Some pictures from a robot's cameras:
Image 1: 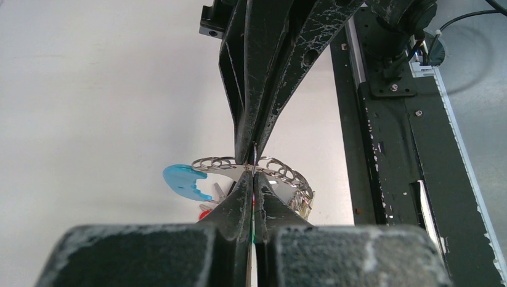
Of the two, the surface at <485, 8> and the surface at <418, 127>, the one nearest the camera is the surface at <418, 127>.
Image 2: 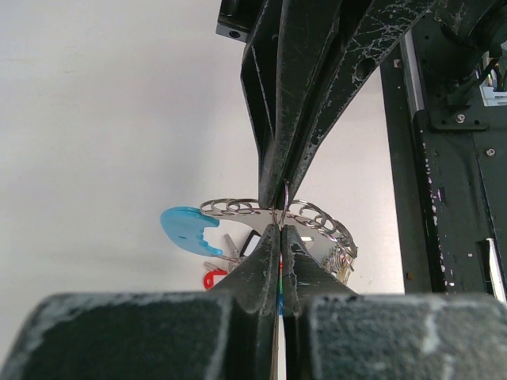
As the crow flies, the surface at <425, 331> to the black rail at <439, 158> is forty-one centimetres.
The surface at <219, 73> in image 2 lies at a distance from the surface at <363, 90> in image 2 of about twenty centimetres.
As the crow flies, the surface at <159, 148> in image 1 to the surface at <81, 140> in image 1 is fourteen centimetres.
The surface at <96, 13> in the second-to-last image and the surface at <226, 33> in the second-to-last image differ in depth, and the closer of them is the surface at <226, 33> in the second-to-last image.
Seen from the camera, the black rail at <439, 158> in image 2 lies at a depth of thirty-eight centimetres.
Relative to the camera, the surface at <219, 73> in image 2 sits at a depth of forty-eight centimetres.
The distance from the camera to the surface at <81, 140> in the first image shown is forty-three centimetres.
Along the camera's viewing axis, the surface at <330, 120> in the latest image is fifteen centimetres out.
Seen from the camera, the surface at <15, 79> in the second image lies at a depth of fifty-one centimetres.
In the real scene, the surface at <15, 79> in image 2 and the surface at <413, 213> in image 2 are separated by fifty-six centimetres, point to point.
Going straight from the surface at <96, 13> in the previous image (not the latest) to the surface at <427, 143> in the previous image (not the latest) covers sixty-seven centimetres.
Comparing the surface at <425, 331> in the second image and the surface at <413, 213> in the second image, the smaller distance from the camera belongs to the surface at <425, 331> in the second image.
